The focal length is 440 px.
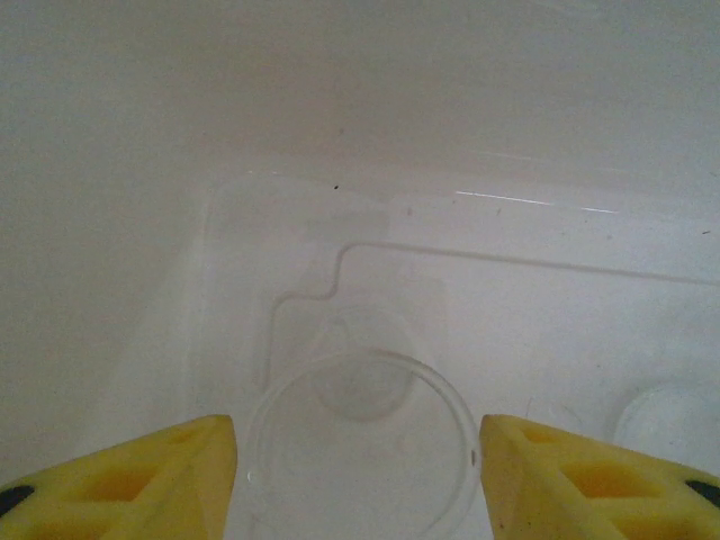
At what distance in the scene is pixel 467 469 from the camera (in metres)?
0.153

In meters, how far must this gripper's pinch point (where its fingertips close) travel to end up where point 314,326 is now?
0.058

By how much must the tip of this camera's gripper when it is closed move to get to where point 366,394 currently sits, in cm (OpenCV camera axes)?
(0.3, 0.6, 5.7)

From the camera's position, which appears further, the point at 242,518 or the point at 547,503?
the point at 242,518

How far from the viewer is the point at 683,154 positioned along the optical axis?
0.142 meters

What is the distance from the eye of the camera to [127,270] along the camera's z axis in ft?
0.481

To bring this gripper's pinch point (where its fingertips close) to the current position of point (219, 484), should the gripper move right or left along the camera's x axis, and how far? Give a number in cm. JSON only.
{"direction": "left", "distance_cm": 2.6}

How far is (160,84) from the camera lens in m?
0.142

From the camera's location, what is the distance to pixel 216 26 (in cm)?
14.0

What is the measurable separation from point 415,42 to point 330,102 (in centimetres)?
3.3

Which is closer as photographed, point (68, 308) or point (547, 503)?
point (547, 503)

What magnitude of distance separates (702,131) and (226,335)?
16.9cm

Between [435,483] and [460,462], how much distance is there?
1.1 cm

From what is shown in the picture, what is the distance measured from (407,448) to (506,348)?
4.8cm

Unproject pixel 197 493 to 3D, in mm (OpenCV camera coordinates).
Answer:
(-26, 36, 72)

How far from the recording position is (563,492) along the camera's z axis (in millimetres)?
60

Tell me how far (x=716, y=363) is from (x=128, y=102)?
0.216 meters

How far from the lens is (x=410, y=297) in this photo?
5.76 inches

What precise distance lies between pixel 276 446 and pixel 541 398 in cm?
9.3

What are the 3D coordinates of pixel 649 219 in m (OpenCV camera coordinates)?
(0.097, -0.017, 0.143)

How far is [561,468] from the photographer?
6.7 centimetres

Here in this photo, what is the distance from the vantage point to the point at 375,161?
140 mm

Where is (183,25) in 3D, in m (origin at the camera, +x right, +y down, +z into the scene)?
(-0.054, -0.079, 0.140)

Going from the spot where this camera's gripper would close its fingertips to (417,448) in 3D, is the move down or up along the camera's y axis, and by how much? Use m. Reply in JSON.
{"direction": "down", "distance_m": 0.026}
